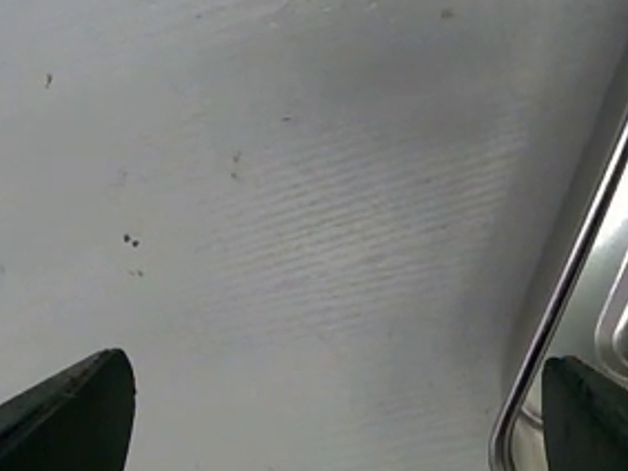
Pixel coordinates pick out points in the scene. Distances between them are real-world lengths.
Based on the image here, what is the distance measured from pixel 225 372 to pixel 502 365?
0.087 metres

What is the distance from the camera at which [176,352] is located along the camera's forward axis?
27.4 centimetres

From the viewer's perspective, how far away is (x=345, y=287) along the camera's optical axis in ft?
0.860

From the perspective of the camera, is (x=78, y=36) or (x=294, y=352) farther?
(x=294, y=352)

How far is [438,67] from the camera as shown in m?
0.237

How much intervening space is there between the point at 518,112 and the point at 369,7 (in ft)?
0.162

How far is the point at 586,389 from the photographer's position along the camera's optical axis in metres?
0.121

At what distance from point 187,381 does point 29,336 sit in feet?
0.166

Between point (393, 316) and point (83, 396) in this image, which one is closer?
point (83, 396)

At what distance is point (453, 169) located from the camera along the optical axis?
0.247 meters

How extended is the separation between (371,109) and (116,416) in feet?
0.422

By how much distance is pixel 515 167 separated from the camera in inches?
9.64

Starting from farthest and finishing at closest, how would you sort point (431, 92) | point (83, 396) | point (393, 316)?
1. point (393, 316)
2. point (431, 92)
3. point (83, 396)

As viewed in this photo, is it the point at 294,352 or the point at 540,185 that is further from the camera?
the point at 294,352

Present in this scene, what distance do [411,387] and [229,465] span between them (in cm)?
6.7

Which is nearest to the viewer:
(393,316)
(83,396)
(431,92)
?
(83,396)

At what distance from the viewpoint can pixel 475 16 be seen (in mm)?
232

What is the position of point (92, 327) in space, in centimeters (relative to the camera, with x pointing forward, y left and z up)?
(27.4, 6.8, -2.9)

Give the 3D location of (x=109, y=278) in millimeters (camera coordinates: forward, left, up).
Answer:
(267, 61, -13)

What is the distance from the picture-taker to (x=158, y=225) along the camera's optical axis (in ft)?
0.852

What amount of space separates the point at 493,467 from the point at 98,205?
0.137 meters

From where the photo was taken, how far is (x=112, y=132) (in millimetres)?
251

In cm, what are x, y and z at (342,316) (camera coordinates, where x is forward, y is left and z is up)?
(26.6, -0.9, -2.5)
